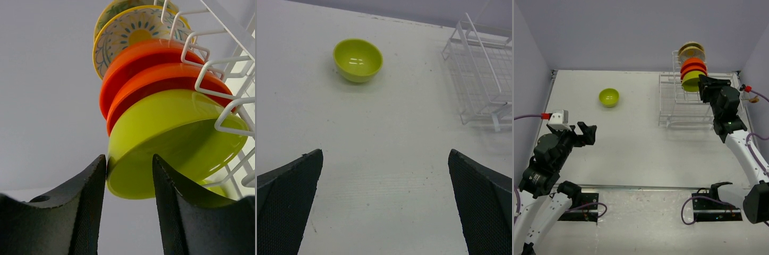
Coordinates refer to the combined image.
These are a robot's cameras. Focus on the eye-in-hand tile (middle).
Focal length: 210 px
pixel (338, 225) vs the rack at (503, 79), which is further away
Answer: the rack at (503, 79)
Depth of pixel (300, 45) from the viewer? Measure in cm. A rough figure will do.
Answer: approx. 52 centimetres
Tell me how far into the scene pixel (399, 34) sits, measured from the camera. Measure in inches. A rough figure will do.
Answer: approx. 25 inches
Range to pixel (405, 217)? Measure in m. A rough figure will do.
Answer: approx. 0.39 metres
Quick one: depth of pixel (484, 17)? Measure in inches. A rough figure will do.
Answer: approx. 28 inches
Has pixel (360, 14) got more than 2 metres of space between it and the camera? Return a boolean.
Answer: false
